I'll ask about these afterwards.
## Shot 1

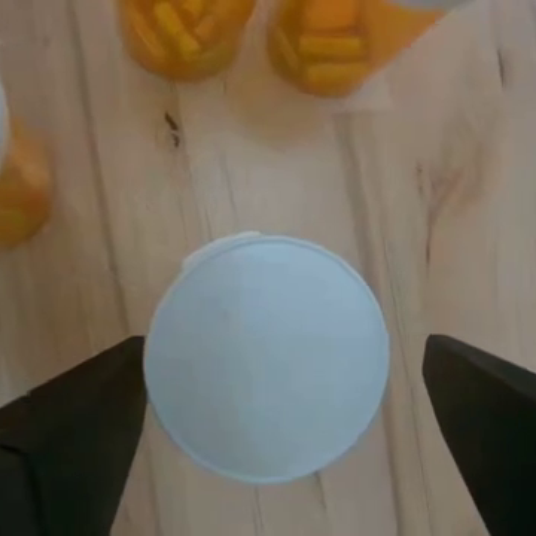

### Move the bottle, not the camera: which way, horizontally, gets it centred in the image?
Right.

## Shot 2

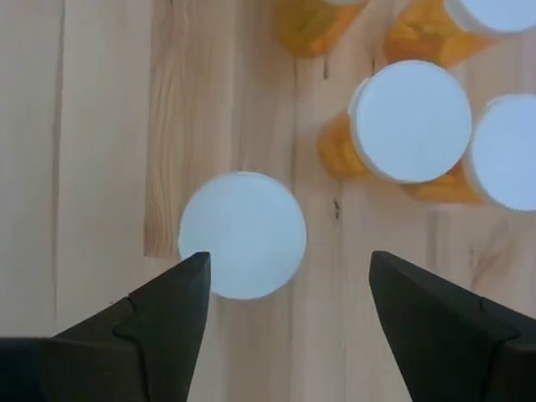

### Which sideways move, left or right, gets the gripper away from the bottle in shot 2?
Left.

